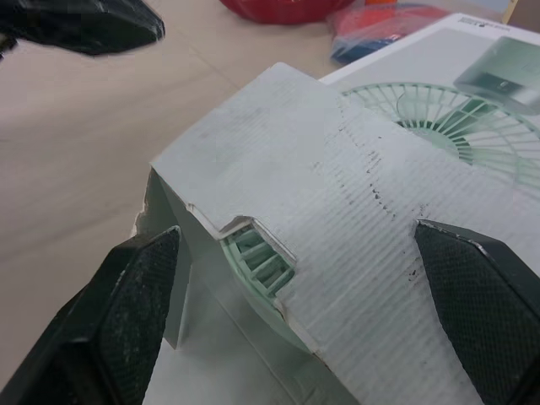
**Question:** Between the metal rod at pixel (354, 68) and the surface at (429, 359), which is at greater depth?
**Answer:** not in view

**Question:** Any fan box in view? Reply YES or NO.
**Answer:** YES

